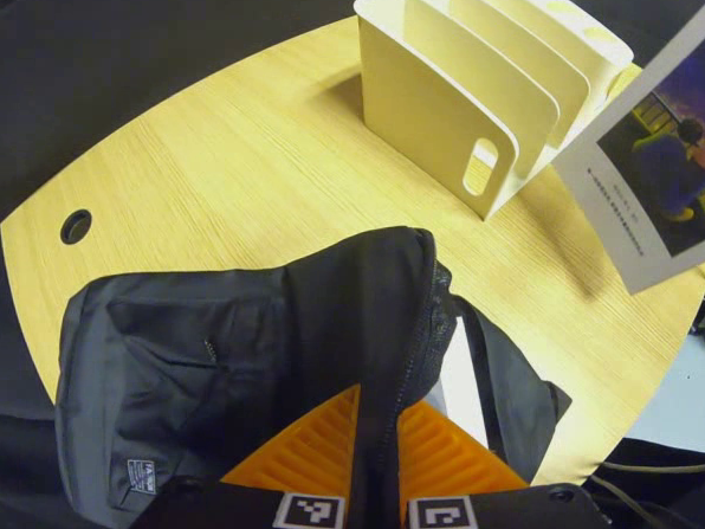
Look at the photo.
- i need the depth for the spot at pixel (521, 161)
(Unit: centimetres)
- about 41.7 cm
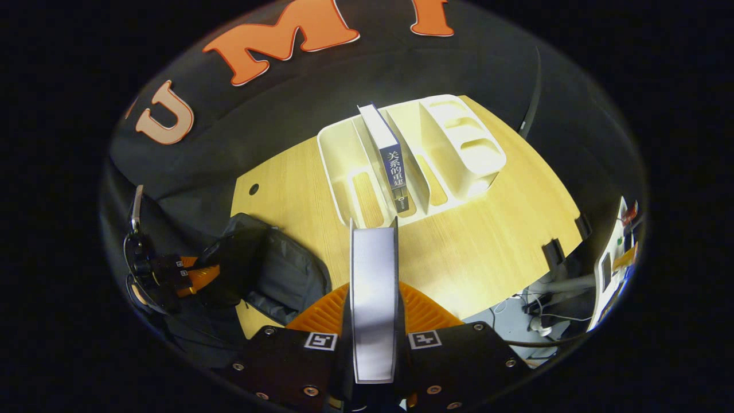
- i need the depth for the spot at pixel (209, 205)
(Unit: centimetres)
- about 54.3 cm
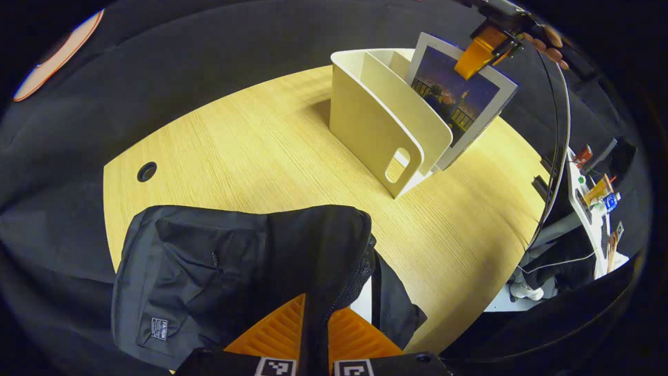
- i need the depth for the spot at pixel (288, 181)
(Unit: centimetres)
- about 40.6 cm
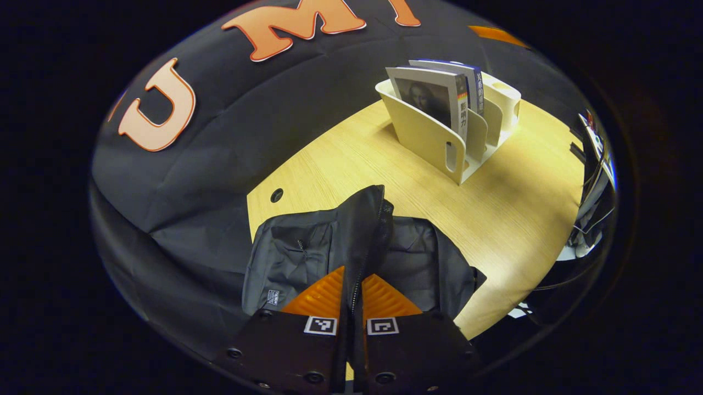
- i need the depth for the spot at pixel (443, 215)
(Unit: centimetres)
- about 32.1 cm
